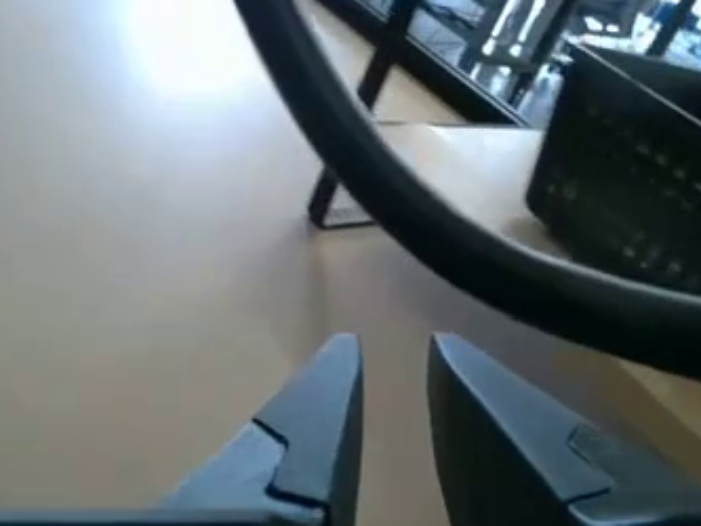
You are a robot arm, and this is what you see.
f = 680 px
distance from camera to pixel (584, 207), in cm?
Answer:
23.2
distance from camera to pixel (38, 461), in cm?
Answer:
15.6
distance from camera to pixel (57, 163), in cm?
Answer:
24.9
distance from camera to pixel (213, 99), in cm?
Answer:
34.3
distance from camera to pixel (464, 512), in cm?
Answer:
8.9
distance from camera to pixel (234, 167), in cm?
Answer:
29.8
